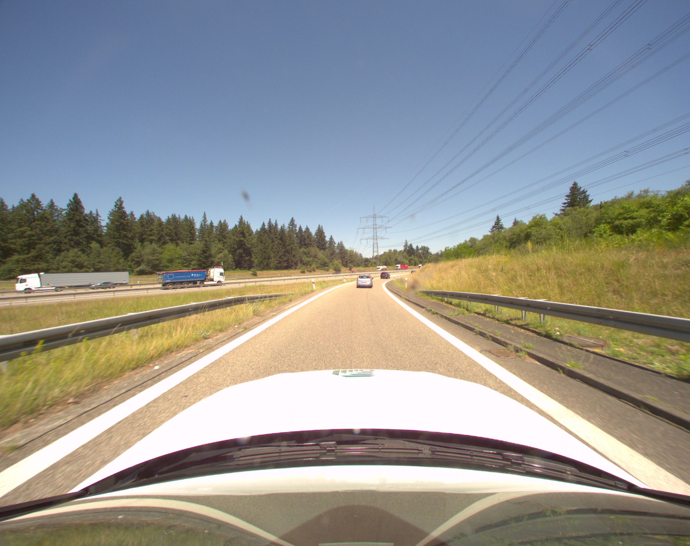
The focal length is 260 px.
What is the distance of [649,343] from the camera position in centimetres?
530

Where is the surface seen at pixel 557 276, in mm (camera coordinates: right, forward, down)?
(8116, 10104, 173)

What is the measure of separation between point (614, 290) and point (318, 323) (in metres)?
9.32

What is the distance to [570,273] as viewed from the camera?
10.2 meters

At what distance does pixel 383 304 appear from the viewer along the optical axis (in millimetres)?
13134

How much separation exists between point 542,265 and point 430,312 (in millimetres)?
6400

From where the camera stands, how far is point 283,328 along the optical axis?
7.43 metres

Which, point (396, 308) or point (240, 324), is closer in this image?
point (240, 324)

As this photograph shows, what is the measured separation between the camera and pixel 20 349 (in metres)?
3.30

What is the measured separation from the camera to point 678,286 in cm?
673

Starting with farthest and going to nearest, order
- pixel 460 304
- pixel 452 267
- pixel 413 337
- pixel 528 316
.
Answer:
pixel 452 267, pixel 460 304, pixel 528 316, pixel 413 337

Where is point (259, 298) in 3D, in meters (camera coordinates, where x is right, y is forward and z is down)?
(-3.47, 9.89, 1.04)

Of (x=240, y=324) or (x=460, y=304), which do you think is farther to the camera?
(x=460, y=304)

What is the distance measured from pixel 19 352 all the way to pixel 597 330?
1033 cm

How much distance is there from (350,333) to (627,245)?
43.0ft

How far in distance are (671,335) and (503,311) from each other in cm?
455

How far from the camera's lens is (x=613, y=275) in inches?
336

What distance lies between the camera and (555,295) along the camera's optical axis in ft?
28.6

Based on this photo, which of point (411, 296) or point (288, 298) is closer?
point (288, 298)

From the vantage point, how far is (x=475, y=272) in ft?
55.3

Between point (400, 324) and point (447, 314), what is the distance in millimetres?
2187

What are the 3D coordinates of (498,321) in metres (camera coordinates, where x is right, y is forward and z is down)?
(4.17, 7.24, 1.39)

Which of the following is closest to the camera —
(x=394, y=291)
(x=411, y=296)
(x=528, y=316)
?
(x=528, y=316)
